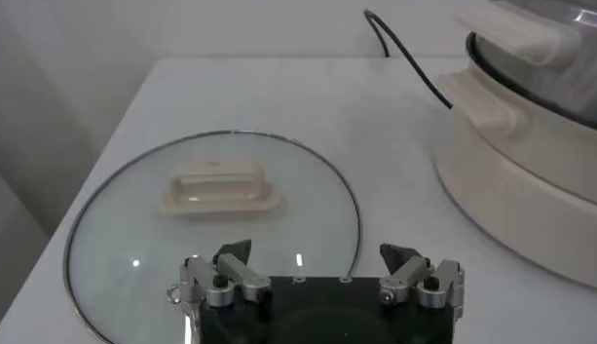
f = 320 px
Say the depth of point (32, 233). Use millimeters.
I'd estimate 599 mm.
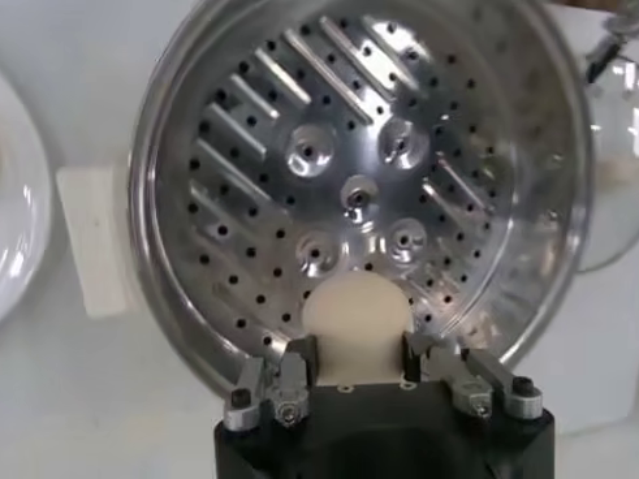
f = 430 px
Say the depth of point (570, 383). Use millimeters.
I'd estimate 597 mm.
